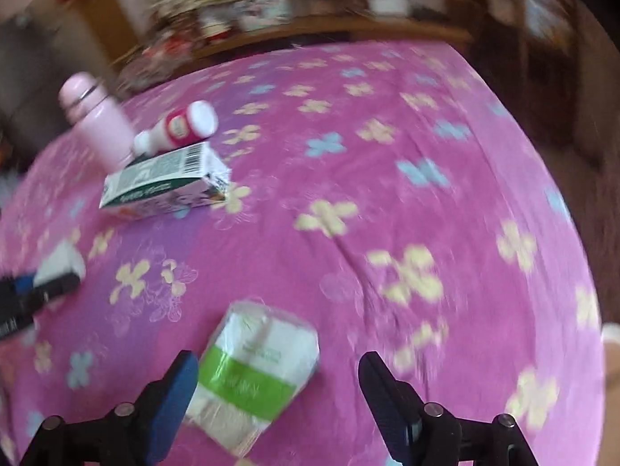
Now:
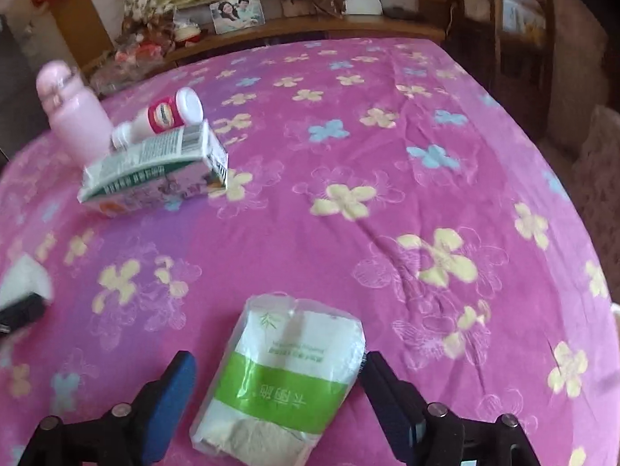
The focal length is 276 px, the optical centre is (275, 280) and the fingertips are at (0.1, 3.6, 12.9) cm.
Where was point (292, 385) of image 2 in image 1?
[253, 378]
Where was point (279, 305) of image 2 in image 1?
[256, 310]
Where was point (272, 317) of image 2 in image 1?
[249, 320]
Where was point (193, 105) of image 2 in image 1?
[205, 116]
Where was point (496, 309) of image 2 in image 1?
[456, 329]
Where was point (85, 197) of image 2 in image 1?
[104, 204]
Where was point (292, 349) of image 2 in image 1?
[257, 349]
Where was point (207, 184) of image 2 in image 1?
[209, 197]
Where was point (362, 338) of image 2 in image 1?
[316, 346]
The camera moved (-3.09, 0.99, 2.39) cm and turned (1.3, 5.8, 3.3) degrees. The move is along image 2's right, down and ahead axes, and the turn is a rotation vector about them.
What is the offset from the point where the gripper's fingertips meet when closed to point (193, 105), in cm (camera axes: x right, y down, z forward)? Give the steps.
In image 1: (205, 116)
Lens distortion: too large to triangulate
Estimated depth ≈ 24.5 cm
Right of the camera ≈ -8.9 cm
Down from the camera ≈ -19.0 cm
From the fingertips = (right, down, depth) − fingertips = (-8.9, -19.0, 24.5) − (0.1, 3.6, 12.9) = (-9.0, -22.6, 11.6) cm
Would the fingertips close on that exact spot? no
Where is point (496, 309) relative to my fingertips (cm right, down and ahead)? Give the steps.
In image 1: (456, 329)
Lens distortion: too large to triangulate
Estimated depth ≈ 11.5 cm
Right of the camera ≈ 12.2 cm
Down from the camera ≈ 1.6 cm
From the fingertips = (right, down, depth) − fingertips = (12.2, 1.6, 11.5) − (0.1, 3.6, 12.9) = (12.1, -2.0, -1.4) cm
Would the fingertips close on that exact spot? no
